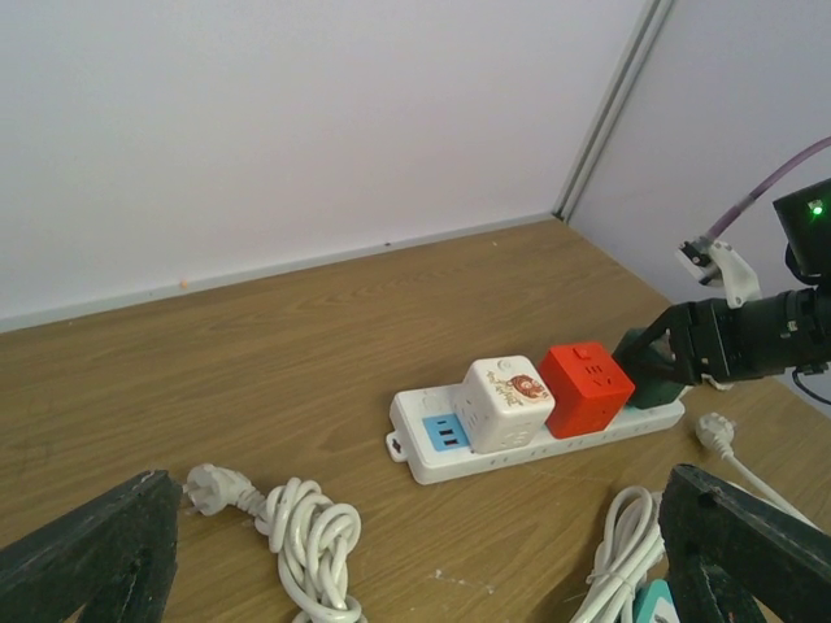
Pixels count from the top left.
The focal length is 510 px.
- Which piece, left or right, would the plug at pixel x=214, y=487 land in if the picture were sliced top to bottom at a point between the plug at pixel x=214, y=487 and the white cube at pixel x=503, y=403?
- left
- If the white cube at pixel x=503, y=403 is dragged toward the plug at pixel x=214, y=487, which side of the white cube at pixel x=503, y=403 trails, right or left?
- right
